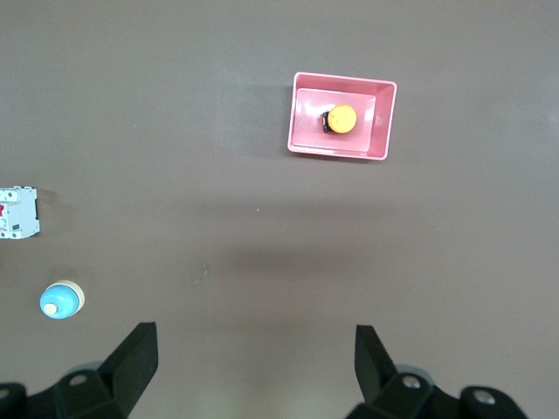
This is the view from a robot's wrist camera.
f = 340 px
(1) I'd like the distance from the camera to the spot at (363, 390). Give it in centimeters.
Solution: 13.2
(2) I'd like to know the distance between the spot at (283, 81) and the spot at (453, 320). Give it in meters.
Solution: 0.521
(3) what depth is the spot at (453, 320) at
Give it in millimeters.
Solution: 618
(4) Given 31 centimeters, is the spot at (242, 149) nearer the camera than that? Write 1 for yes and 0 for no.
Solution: 0
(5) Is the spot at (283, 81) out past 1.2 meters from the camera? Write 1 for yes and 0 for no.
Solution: 0
